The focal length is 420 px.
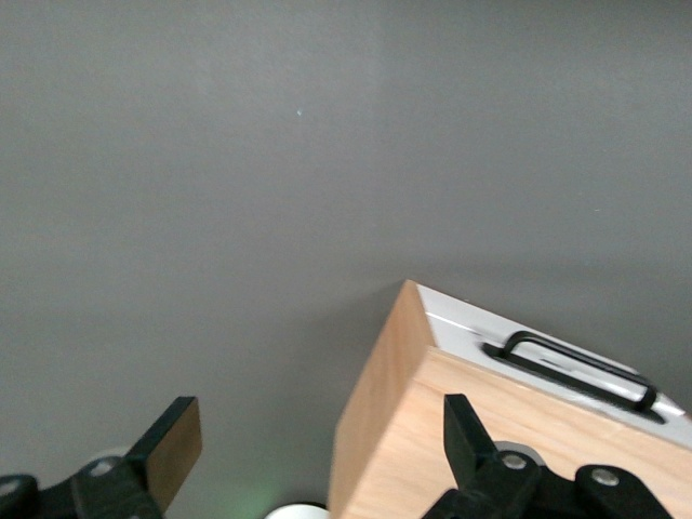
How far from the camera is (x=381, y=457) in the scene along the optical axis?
393mm

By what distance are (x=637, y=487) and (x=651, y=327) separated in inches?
23.21

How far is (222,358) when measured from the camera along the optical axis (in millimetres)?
609

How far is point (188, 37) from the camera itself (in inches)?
19.49

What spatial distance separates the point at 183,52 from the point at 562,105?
0.46 meters

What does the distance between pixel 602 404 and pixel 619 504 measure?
14.56 inches

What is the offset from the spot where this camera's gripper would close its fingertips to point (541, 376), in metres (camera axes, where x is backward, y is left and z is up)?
(-0.235, -0.194, -0.046)

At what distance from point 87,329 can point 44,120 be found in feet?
0.95

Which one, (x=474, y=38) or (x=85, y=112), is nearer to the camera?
(x=474, y=38)

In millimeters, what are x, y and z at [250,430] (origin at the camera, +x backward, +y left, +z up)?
(-641, 152, -256)

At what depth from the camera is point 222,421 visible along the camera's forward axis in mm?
638

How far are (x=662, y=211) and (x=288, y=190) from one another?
1.563 feet

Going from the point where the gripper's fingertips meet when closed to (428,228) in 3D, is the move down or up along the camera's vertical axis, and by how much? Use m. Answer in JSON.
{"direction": "up", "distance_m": 0.108}

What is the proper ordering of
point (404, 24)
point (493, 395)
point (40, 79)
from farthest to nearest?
point (40, 79), point (404, 24), point (493, 395)

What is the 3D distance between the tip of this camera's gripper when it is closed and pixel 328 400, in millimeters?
478

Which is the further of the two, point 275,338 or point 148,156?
point 275,338

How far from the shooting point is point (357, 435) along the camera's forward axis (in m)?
0.48

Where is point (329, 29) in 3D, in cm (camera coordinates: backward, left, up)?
(-48.7, 2.4, 27.4)

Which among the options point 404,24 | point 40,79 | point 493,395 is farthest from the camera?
point 40,79

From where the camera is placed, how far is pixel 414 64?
0.49 metres

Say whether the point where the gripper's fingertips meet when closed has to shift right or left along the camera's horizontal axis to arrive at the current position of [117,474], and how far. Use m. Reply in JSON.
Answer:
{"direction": "left", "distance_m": 0.047}

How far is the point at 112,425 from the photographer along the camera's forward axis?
64.9cm

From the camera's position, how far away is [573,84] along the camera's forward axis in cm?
49.2

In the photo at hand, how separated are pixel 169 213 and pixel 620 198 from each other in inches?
22.90

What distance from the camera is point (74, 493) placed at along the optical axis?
0.318 ft

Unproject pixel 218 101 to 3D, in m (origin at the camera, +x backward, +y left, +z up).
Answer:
(-0.513, 0.160, 0.201)

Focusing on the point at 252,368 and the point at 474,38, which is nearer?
the point at 474,38
